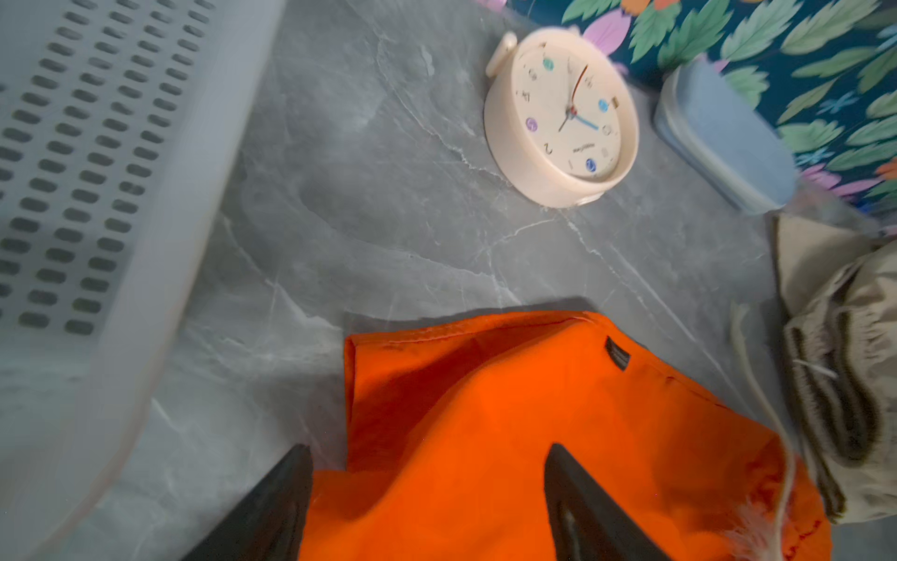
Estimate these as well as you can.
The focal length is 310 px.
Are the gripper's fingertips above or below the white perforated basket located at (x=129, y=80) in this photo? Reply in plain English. The gripper's fingertips appear below the white perforated basket located at (x=129, y=80) in the photo.
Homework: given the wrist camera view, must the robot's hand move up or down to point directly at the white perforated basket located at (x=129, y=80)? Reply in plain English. In the picture, up.
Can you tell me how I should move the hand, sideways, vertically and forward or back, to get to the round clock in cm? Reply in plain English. 10.2 cm to the right, 8.9 cm up and 20.9 cm forward, relative to the hand.
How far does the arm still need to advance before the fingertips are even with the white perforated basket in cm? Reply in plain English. Estimated 13.8 cm.
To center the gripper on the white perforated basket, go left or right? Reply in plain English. The white perforated basket? left.
